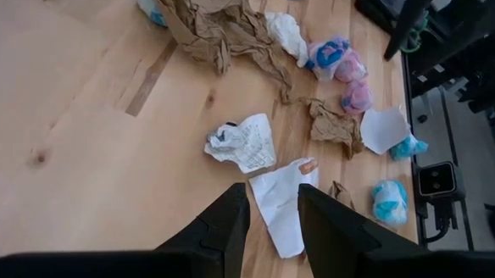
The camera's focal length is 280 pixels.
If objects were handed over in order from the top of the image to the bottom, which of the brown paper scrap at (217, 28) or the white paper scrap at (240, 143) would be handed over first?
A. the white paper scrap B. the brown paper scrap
B
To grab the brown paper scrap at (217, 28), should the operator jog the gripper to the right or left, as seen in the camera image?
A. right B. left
B
